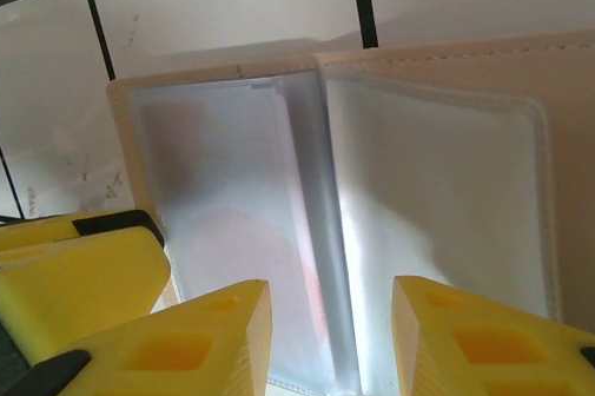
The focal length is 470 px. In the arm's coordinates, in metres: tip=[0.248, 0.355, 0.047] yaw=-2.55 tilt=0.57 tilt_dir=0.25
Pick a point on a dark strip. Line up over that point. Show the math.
Dark strip: pixel (0, 159)
Where the gripper would land: (383, 246)
Offset right in the picture ~ -0.202 m
Offset up in the picture ~ -0.014 m, after correcting for the viewing angle (in raw pixels, the point is above the landing spot)
Picture right, in the arm's axes = (cos(yaw), sin(yaw)) = (cos(-2.55), sin(-2.55)) = (-0.830, -0.558)
Picture up, in the arm's axes = (-sin(yaw), cos(yaw)) = (0.558, -0.830)
Move = offset right * picture right + offset up * picture up = -0.202 * (-0.830, -0.558) + (-0.014) * (0.558, -0.830) = (0.160, 0.124) m
Target = tip + move = (0.248, 0.355) + (0.160, 0.124) = (0.408, 0.479) m
Distance to move = sqrt(0.160**2 + 0.124**2) = 0.202 m
Lined up before the move (within 0.02 m)? 0.202 >= 0.02, so no
